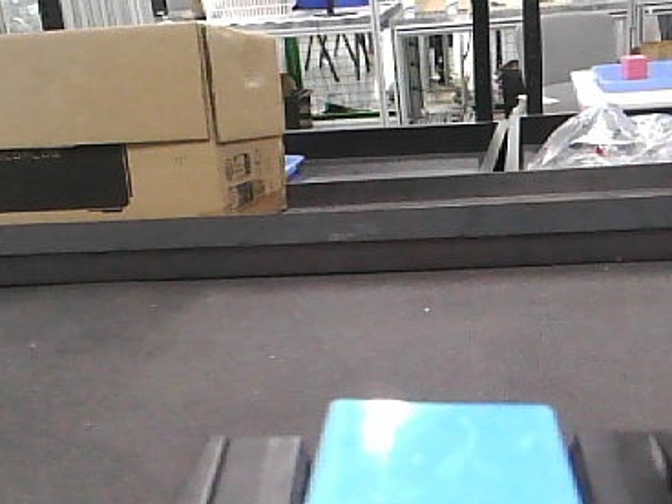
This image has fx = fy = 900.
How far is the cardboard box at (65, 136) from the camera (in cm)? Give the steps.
Real size ≈ 21.2 cm
Endpoints: (61, 32), (69, 220)
Apparent size = √((69 − 61)² + (220 − 32)²) = 188 px
Distance from the camera = focal length × real size ÷ apparent size = 900 × 21.2 ÷ 188 = 101.5 cm
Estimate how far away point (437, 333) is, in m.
0.855
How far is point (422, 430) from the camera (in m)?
0.104
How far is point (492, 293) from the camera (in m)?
0.932
